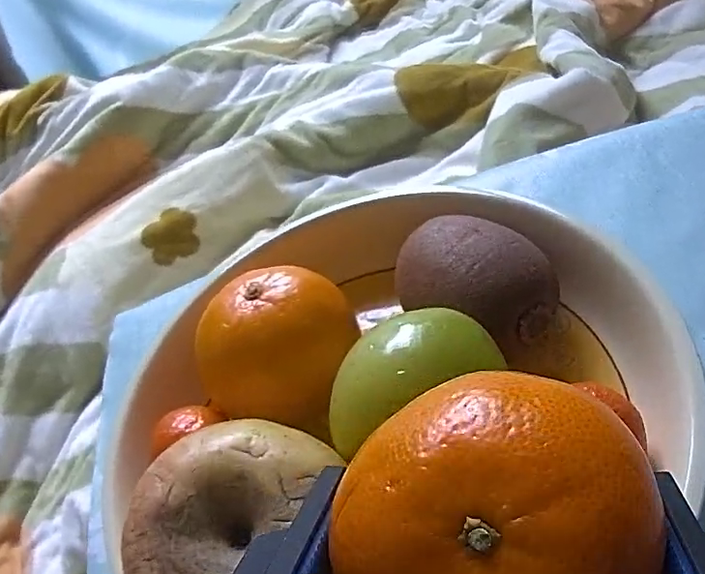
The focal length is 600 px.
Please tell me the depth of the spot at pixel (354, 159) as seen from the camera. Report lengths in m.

0.663

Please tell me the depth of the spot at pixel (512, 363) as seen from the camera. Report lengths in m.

0.187

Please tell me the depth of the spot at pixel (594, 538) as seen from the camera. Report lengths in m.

0.072

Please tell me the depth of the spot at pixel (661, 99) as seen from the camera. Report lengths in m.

0.596

